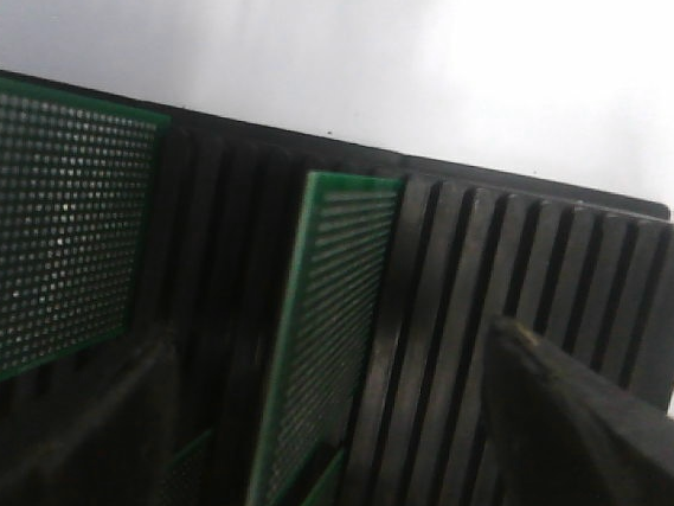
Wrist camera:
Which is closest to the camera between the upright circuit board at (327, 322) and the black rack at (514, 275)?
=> upright circuit board
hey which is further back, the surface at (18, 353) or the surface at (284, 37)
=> surface at (284, 37)
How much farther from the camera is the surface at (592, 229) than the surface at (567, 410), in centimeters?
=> 7.9
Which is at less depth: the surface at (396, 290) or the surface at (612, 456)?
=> surface at (612, 456)
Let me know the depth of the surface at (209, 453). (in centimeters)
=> 16.6
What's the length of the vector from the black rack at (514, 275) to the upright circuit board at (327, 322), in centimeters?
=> 7.4
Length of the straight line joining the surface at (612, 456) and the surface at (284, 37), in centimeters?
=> 15.8
